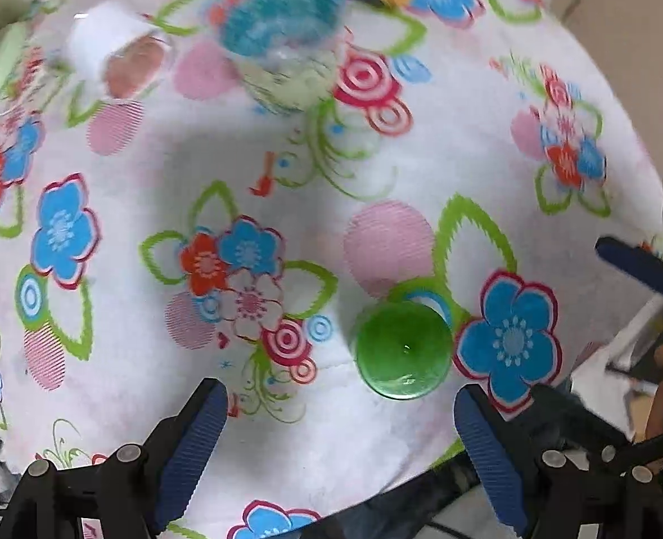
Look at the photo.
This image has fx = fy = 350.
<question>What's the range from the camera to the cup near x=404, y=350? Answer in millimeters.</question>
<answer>160 millimeters</answer>
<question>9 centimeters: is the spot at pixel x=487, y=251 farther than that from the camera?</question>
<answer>yep</answer>
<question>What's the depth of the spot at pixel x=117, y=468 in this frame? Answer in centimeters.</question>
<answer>6.3 centimeters</answer>
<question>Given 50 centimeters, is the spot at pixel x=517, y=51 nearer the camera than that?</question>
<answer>yep</answer>
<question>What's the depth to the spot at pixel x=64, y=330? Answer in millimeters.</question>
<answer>211 millimeters</answer>
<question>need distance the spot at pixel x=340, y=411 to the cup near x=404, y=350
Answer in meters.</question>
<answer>0.073 meters</answer>
